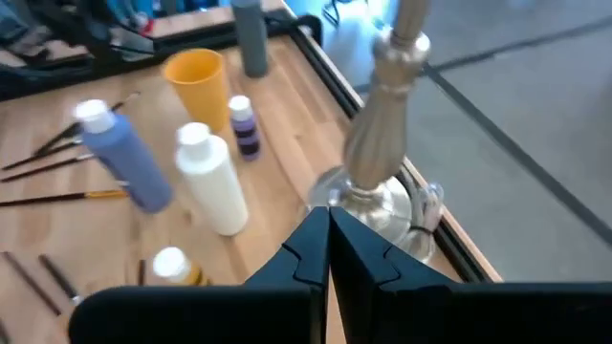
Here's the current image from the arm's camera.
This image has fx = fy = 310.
Operator: Suppose a fan blew on the white cap at (92, 114) from the side that faces the centre of the picture. Which way would it get pushed, right or left?
Robot: Left.
Operator: A caption banner slides in from one edge of the photo. From which edge, top or bottom, must it come to cover the small brown-banded bottle at (175, 268) before the white cap at (92, 114)?
Robot: Bottom.
Operator: In a vertically flipped version of this photo, is the small brown-banded bottle at (175, 268) on the left or right?
Robot: Left.
